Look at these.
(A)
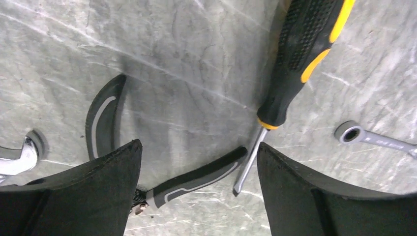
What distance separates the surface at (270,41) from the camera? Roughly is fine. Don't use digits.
five inches

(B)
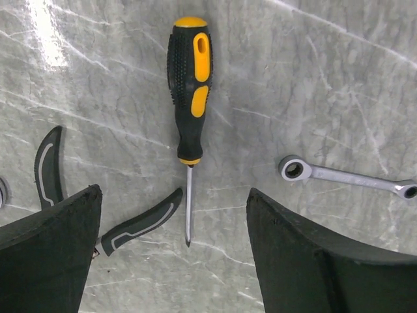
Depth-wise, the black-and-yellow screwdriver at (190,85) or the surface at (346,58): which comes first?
the black-and-yellow screwdriver at (190,85)

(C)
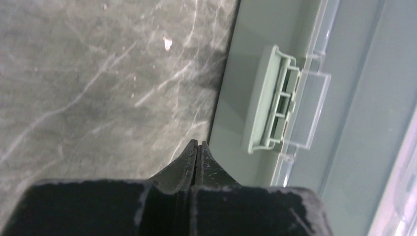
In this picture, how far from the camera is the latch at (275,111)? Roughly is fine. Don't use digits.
eight inches

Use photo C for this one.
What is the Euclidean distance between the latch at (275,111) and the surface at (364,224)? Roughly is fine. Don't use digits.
six inches

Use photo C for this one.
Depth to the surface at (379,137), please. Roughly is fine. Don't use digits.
seven inches

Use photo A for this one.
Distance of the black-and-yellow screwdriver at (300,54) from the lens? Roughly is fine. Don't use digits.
four inches

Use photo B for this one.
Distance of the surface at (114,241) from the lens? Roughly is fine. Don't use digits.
ten inches

